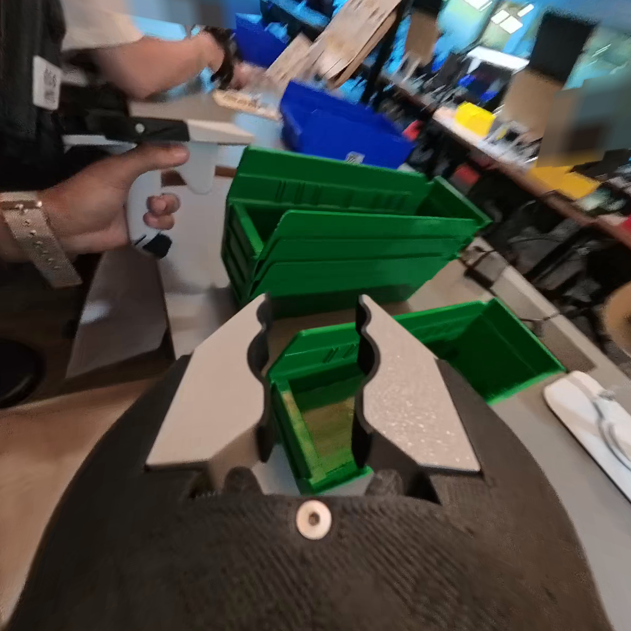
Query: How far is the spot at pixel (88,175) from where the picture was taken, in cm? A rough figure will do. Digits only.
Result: 23
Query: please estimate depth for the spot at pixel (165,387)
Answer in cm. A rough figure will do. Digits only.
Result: 8
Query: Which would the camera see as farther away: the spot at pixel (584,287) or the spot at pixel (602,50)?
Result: spot at pixel (602,50)
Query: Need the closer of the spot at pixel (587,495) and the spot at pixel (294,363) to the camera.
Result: spot at pixel (294,363)
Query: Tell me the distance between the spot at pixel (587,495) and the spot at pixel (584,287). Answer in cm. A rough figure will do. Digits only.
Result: 250
